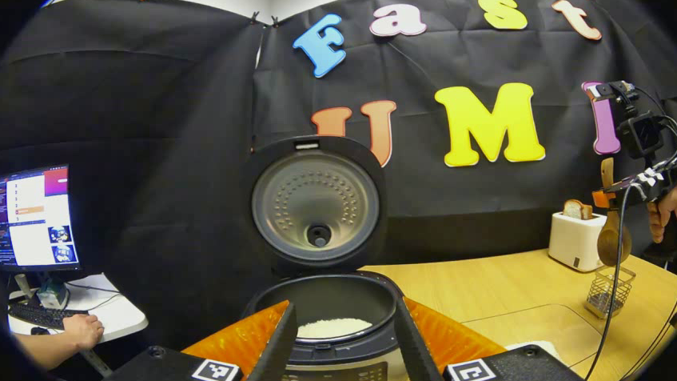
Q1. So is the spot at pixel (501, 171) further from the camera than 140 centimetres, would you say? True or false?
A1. false

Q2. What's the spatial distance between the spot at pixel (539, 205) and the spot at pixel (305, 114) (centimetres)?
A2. 86.9

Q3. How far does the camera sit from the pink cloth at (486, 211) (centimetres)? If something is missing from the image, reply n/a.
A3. n/a

